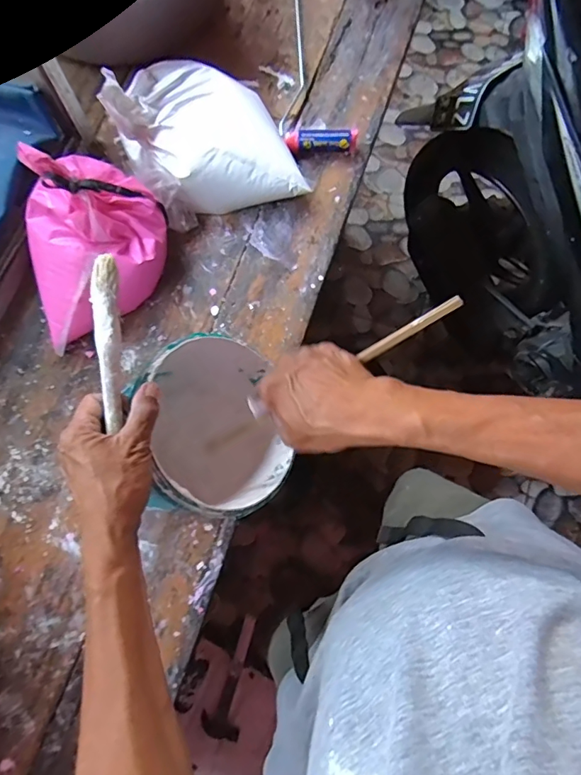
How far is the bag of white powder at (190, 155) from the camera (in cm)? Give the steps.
Edges: (101, 70), (309, 191)
True span ≈ 33.2 cm
Span in the image = sqrt((309 - 101)^2 + (191 - 70)^2) = 241 px
Focal length ≈ 480 px
Distance = focal length * true span / span in the image = 480 * 33.2 / 241 = 66.1 cm
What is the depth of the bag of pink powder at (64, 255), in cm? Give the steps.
Edges: (35, 147), (59, 355)
True span ≈ 26.2 cm
Span in the image = sqrt((59 - 35)^2 + (355 - 147)^2) = 209 px
Distance = focal length * true span / span in the image = 480 * 26.2 / 209 = 60.2 cm
